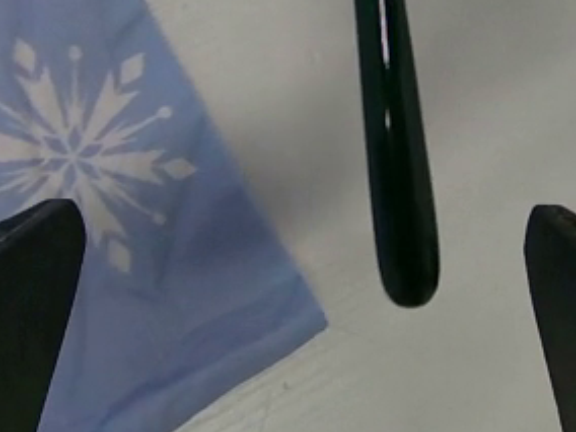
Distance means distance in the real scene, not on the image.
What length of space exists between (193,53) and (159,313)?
0.278ft

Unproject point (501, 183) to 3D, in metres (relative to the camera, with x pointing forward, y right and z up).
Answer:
(0.286, 0.078, 0.012)

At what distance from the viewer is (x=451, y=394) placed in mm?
289

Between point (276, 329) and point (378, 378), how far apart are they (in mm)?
42

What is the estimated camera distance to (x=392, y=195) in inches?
6.95

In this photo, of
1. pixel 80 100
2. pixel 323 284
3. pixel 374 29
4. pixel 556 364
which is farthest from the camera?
pixel 323 284

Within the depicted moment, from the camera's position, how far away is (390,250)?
0.589ft

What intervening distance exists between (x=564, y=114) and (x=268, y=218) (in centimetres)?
11.8

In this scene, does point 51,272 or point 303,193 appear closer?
point 51,272

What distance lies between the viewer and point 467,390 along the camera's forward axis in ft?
0.951

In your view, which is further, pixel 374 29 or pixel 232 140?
pixel 232 140

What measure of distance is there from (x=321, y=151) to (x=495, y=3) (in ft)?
0.278

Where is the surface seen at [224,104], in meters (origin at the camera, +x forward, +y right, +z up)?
(0.262, -0.021, 0.037)

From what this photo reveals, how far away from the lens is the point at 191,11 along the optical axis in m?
0.257

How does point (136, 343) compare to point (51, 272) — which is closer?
point (51, 272)

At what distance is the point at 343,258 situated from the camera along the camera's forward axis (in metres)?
0.276

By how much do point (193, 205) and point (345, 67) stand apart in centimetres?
7.0

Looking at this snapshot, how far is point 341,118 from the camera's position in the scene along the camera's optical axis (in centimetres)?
27.1

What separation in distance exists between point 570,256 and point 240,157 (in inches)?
6.15

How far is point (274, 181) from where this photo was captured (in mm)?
268

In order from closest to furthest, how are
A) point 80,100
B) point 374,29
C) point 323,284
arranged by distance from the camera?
point 374,29 < point 80,100 < point 323,284

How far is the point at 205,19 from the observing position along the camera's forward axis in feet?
0.849

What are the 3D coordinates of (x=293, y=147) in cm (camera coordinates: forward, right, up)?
(26.8, 0.2, 2.4)
